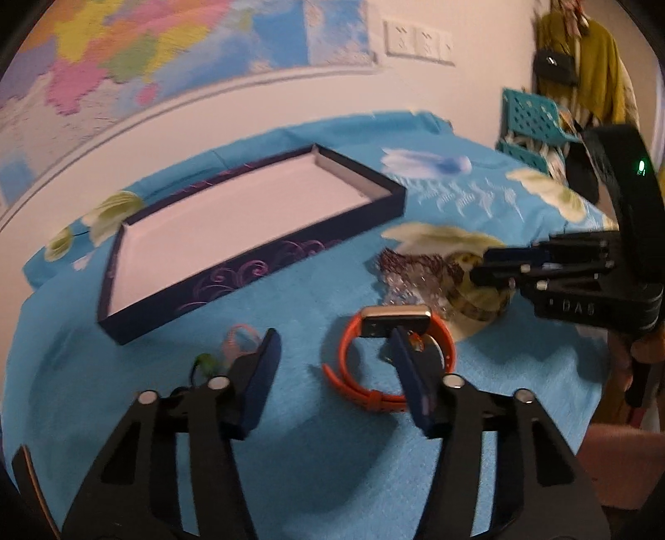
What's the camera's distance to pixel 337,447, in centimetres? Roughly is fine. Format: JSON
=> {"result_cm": 11}
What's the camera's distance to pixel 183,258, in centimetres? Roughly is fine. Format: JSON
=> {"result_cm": 22}
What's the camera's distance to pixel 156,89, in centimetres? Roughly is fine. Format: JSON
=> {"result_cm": 24}
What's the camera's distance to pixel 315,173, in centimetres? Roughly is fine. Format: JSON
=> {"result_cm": 33}
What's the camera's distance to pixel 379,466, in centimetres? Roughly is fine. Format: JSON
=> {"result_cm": 10}
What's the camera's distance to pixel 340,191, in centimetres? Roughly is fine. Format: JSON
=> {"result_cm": 29}
